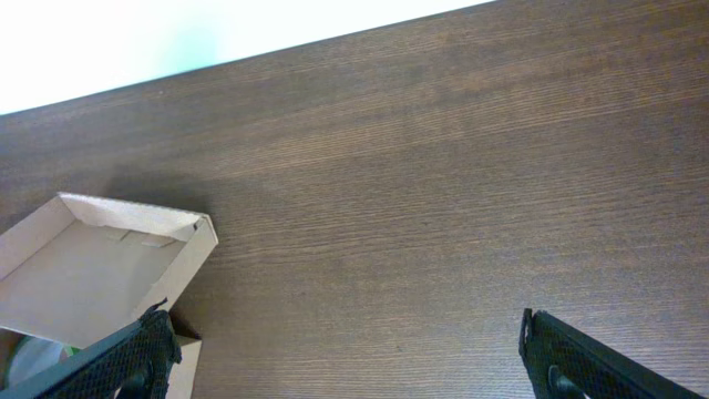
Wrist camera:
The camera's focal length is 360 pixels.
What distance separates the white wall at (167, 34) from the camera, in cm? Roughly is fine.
39cm.
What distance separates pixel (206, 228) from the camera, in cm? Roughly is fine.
38cm.
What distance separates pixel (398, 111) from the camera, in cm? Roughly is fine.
39cm.
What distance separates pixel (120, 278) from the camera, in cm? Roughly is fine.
35cm.
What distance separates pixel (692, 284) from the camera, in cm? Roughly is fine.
30cm.
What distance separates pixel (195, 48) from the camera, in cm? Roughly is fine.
42cm.
